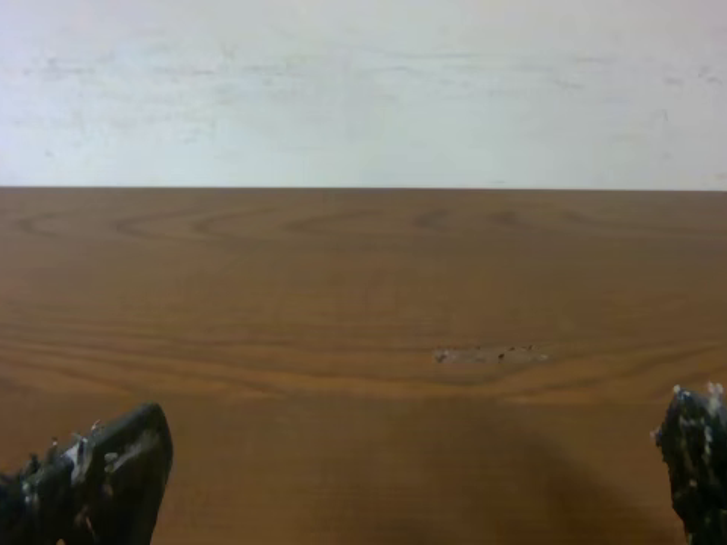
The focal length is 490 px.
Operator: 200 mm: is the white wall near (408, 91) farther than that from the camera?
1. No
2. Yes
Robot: 2
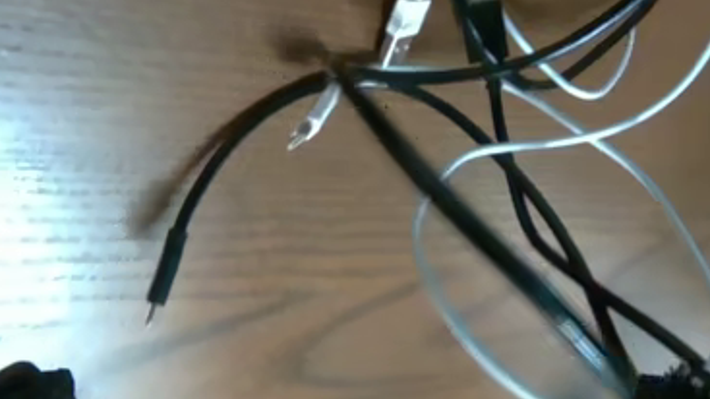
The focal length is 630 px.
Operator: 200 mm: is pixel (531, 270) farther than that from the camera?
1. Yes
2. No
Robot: 1
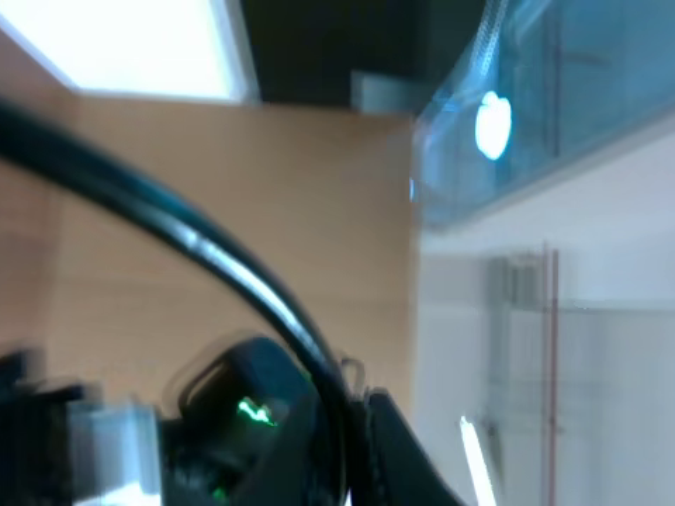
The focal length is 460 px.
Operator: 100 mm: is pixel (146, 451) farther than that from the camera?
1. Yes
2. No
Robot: 1
